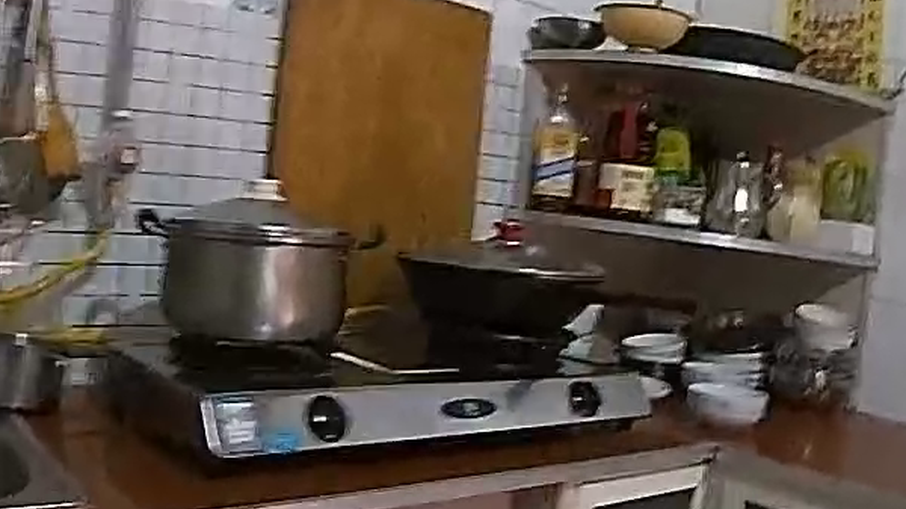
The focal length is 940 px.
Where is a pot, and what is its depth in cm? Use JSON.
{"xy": [251, 272], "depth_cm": 107.5}
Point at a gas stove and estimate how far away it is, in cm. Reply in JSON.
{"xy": [402, 381], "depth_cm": 112.9}
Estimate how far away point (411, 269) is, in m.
1.368
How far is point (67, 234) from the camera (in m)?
1.240
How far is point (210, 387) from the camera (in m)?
0.987
